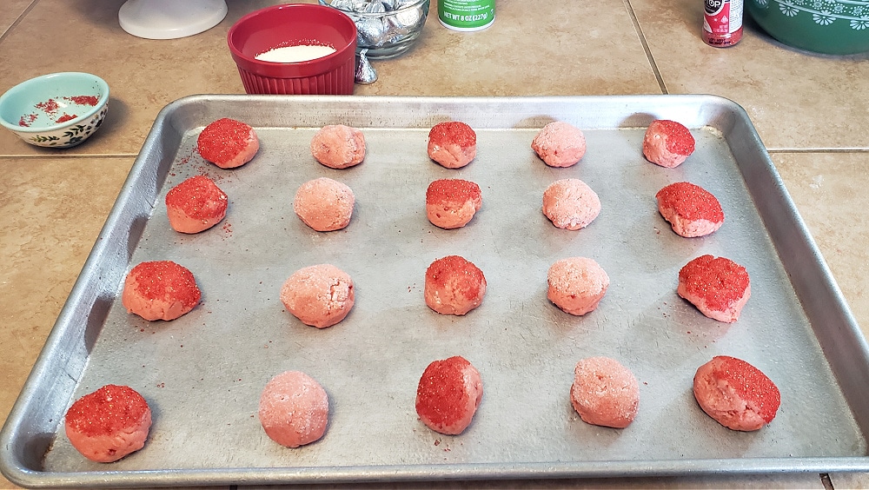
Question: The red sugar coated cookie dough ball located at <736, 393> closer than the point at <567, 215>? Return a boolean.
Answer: true

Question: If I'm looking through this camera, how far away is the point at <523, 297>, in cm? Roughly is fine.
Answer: 49 centimetres

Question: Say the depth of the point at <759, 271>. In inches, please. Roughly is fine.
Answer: 20 inches

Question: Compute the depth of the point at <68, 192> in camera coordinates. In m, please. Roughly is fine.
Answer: 0.57 metres

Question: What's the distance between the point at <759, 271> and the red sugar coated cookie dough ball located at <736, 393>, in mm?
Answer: 117 millimetres

